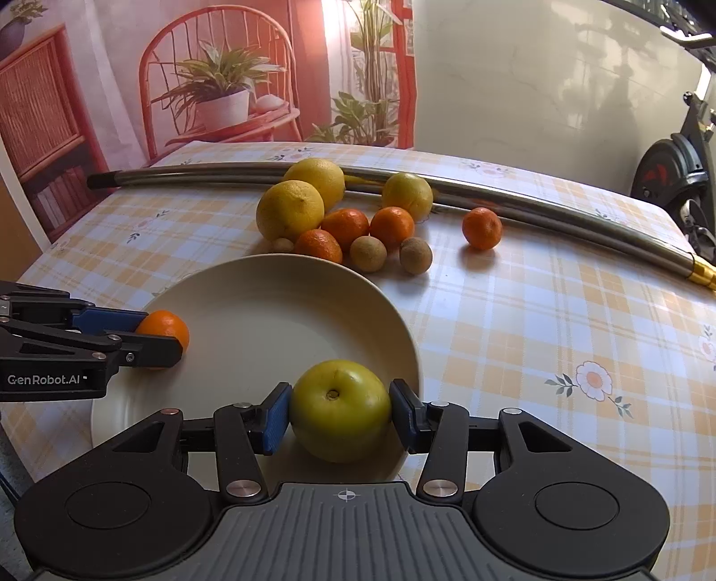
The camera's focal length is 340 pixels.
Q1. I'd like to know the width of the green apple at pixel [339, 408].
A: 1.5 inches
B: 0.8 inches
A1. A

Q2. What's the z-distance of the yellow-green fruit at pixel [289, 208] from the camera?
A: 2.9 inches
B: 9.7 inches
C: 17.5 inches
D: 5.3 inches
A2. B

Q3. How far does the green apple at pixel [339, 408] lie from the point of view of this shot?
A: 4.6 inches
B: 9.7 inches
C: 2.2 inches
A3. A

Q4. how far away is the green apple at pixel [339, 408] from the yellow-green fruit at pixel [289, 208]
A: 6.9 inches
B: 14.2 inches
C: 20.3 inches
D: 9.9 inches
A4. A

